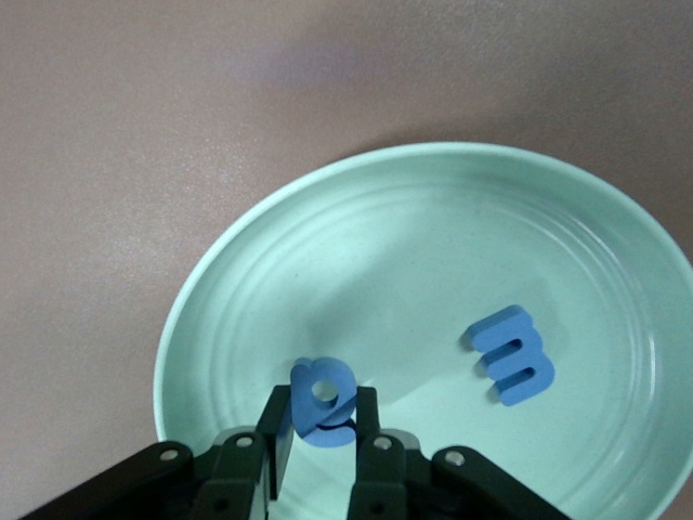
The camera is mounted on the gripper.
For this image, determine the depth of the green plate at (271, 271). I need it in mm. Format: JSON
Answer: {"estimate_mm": 155}
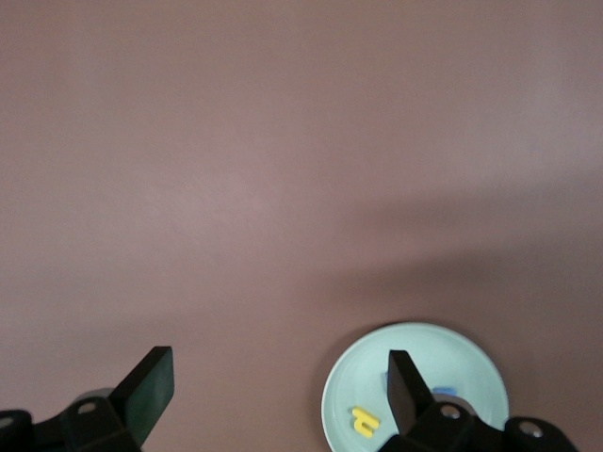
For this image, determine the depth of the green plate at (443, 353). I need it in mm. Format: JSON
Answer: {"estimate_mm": 408}
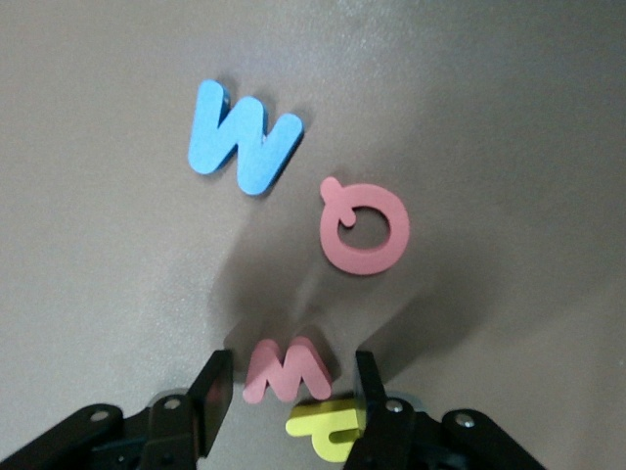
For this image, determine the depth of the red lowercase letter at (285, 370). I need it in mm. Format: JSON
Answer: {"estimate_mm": 148}
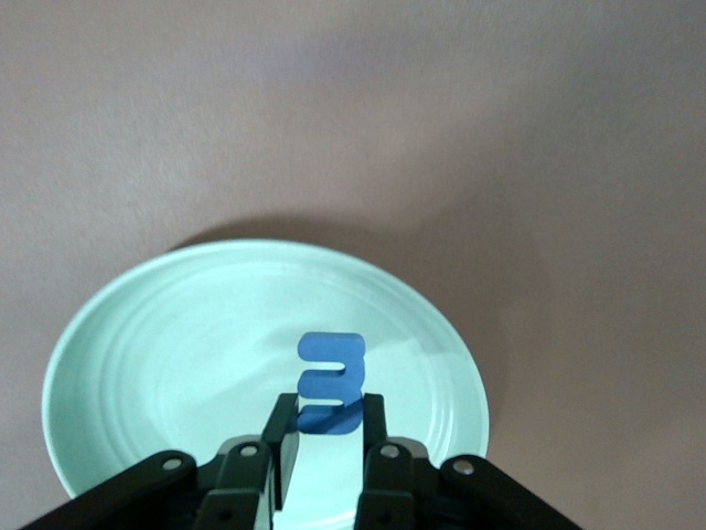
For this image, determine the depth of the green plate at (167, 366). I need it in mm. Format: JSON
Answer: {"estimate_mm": 202}
